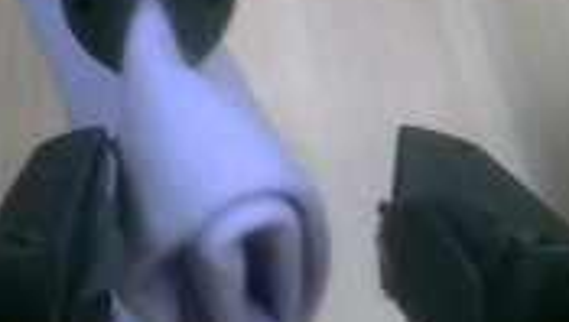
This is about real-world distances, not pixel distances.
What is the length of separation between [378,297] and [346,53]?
0.07m

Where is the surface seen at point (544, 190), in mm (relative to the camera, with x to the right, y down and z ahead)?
(74, 8, 215)

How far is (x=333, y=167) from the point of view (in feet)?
0.69

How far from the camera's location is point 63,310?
6.7 centimetres

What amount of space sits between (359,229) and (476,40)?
74mm

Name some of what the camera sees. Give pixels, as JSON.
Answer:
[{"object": "cloth", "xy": [225, 232]}]

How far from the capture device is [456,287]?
8.0 centimetres

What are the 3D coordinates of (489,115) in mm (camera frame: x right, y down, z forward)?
(60, -14, 222)

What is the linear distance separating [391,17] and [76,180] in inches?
6.63

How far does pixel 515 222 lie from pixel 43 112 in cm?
16.1

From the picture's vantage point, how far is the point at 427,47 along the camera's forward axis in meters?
0.23

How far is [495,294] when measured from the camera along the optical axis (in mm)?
74

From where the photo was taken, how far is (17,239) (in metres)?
0.07

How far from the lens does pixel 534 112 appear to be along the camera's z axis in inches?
8.82

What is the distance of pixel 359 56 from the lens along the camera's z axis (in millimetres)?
223
